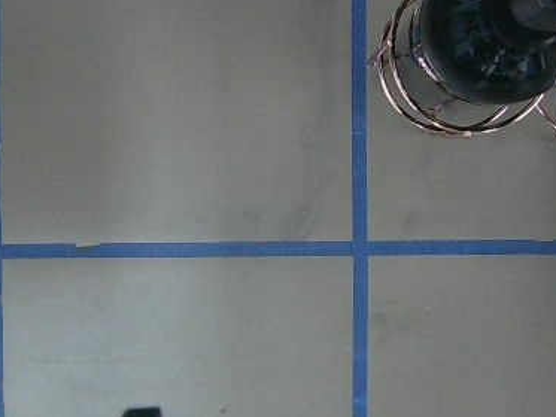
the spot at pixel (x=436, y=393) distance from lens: 0.468 m
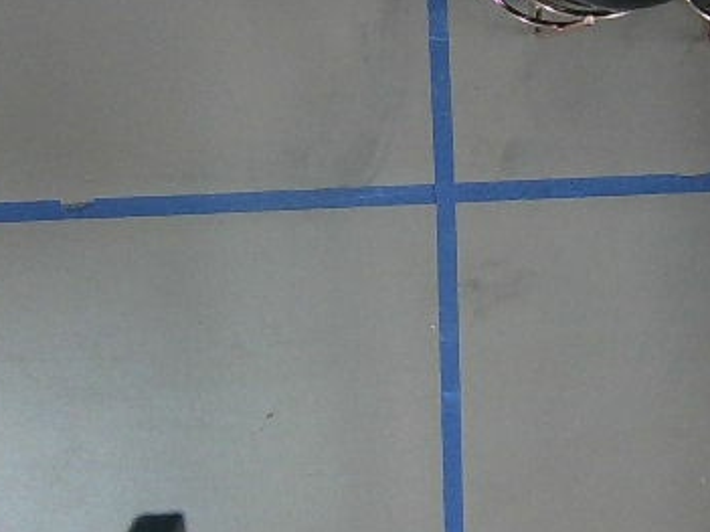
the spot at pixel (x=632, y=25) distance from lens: 0.447 m
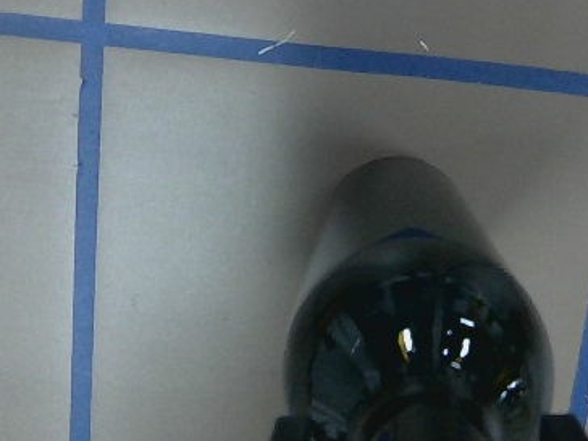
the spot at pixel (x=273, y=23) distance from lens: 0.324 m
